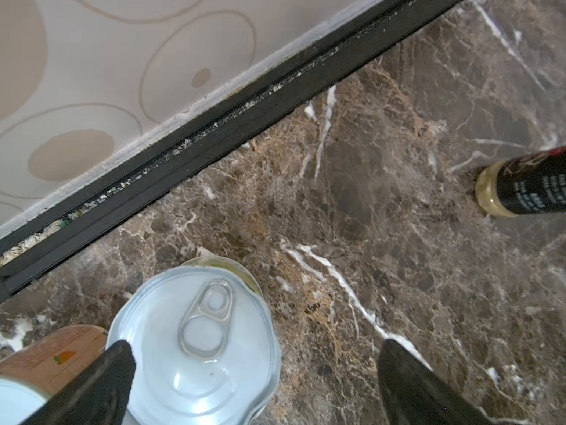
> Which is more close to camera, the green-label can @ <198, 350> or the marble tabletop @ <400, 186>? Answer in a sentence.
The green-label can is closest.
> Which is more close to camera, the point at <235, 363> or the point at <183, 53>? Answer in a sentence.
The point at <235, 363> is closest.
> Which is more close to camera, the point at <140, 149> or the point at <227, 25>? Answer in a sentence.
The point at <227, 25> is closest.
